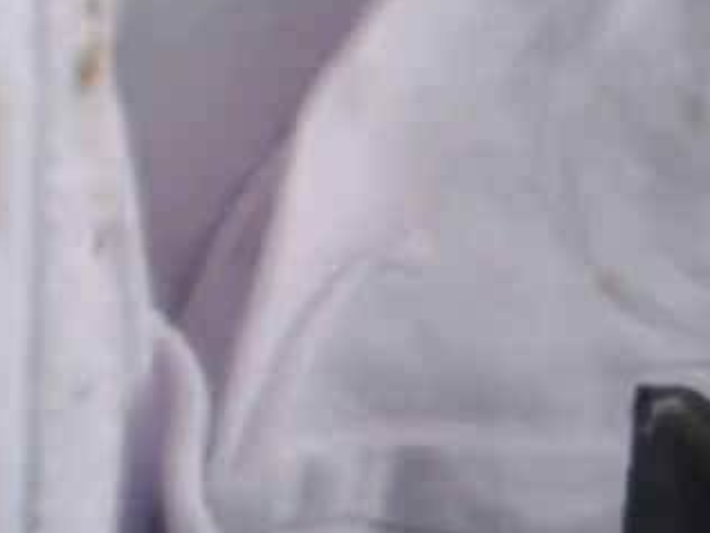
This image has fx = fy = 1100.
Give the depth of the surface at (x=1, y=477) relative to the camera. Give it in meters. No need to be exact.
0.10 metres

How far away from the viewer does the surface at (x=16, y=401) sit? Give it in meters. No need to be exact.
0.11 metres

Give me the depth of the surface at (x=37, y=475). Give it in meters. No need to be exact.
0.11 metres

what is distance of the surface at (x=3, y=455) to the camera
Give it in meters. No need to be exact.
0.10 metres

